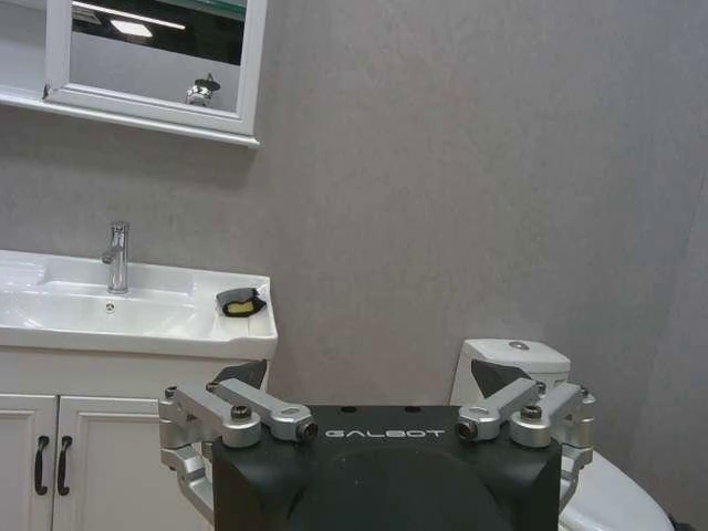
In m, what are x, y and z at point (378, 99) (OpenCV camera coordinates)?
(0.089, -0.496, 1.256)

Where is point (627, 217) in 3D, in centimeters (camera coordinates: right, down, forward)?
(99.1, -17.9, 150.9)

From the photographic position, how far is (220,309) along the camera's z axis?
1084mm

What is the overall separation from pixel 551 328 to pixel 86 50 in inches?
63.92

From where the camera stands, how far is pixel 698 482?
62.57 inches

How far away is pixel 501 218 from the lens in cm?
141.0

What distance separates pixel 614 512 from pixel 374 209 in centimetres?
107.4

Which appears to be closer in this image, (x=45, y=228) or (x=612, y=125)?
(x=45, y=228)

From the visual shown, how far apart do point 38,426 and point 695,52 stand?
2128mm

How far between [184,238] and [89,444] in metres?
0.58

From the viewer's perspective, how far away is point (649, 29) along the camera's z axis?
4.539ft

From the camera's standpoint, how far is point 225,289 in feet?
4.03

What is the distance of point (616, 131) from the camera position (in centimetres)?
143.4

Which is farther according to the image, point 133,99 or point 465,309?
point 465,309

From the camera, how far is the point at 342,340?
138.1 centimetres

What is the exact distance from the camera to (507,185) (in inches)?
54.77

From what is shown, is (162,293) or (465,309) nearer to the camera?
(162,293)

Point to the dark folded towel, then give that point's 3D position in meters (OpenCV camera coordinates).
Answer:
[241,302], at (-0.265, 0.086, 1.067)
